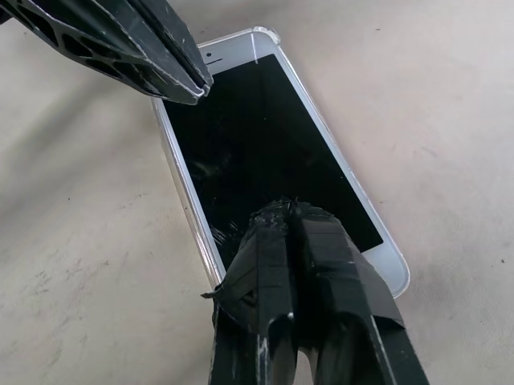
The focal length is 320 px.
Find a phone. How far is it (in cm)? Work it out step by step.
Pixel: (255, 144)
Opposite edges: (192, 231), (338, 148)
Apparent span = sqrt((338 - 192)^2 + (231 - 148)^2) = 168 px
Actual span ≈ 6.6 cm
Depth = focal length * actual span / apparent span = 320 * 6.6 / 168 = 12.6 cm
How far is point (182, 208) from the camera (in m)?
0.125
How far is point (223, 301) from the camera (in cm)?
6.2
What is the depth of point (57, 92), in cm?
15.5
